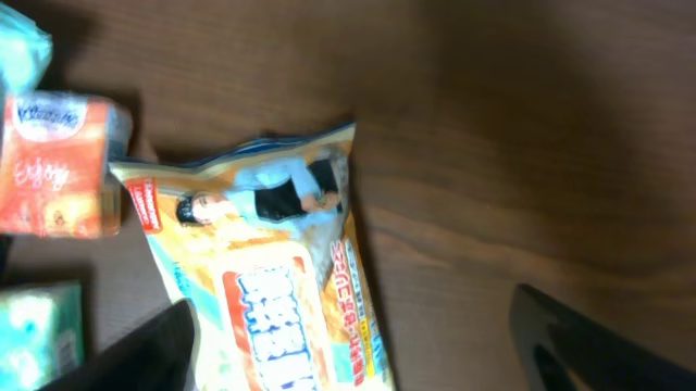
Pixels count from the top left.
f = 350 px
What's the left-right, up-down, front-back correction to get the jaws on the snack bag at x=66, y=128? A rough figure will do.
left: 15 centimeters, then up: 3 centimeters, then forward: 11 centimeters

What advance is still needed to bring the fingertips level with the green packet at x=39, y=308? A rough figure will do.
about 7 centimeters

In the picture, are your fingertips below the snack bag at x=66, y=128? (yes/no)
yes

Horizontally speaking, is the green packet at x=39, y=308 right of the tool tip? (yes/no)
no

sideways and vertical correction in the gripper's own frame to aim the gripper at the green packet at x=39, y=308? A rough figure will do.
left: 16 centimeters, then down: 6 centimeters

